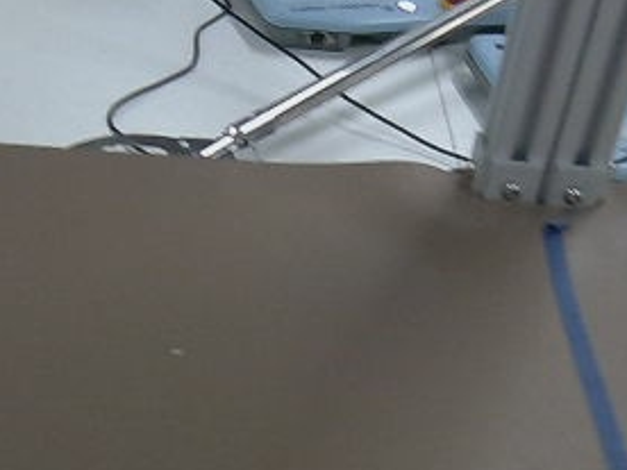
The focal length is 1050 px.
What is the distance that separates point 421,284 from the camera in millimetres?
469

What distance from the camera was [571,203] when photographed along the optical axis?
52.3 cm

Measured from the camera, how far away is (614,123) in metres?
0.503

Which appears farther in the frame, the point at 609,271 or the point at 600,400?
the point at 609,271

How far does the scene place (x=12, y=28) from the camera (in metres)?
0.878

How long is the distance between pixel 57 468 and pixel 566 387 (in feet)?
0.658

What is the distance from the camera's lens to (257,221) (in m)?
0.498

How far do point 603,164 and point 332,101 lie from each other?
1.117 feet

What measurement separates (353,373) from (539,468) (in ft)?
0.270

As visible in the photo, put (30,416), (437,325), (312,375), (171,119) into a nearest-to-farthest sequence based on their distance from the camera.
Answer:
(30,416) < (312,375) < (437,325) < (171,119)

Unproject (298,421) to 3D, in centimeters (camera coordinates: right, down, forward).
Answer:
(-0.6, 7.0, 39.1)

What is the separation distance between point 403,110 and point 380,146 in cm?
6.0

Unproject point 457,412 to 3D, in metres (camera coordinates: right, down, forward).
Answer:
(0.056, 0.069, 0.403)

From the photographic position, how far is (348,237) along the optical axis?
49.4 cm

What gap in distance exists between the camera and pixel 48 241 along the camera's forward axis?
47.0 centimetres

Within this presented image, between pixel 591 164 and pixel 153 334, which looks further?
pixel 591 164

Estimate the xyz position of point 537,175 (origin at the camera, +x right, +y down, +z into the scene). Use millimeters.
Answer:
(109, -29, 516)

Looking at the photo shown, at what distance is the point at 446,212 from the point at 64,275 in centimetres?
18.6

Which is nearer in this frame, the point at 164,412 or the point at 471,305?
the point at 164,412

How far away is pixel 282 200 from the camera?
1.688 feet

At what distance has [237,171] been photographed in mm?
532

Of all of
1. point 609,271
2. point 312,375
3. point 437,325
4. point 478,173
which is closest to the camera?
point 312,375

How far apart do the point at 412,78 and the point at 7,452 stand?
0.575 m
